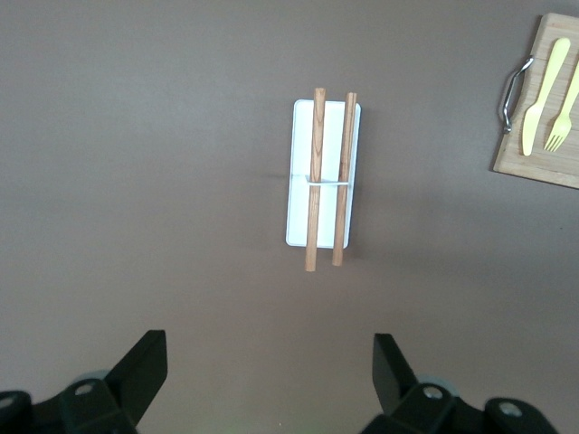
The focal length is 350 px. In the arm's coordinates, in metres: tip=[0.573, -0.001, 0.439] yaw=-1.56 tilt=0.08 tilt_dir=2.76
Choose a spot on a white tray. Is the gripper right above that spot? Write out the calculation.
White tray: at (298, 202)
Where the gripper would land: (294, 216)
Error right in the picture ≈ 0.008 m
Error up in the picture ≈ 0.022 m
Picture right, in the arm's axes = (cos(yaw), sin(yaw)) = (cos(-1.56), sin(-1.56)) = (0.011, -1.000)
Picture up, in the arm's axes = (-sin(yaw), cos(yaw)) = (1.000, 0.011)
Move = error right × picture right + error up × picture up = 0.008 × (0.011, -1.000) + 0.022 × (1.000, 0.011) = (0.022, -0.008) m
Target = tip + move = (0.573, -0.001) + (0.022, -0.008) = (0.595, -0.009) m
Distance to move = √(0.022² + (-0.008)²) = 0.023 m
Lined up (within 0.02 m)? 0.023 ≥ 0.02, so no
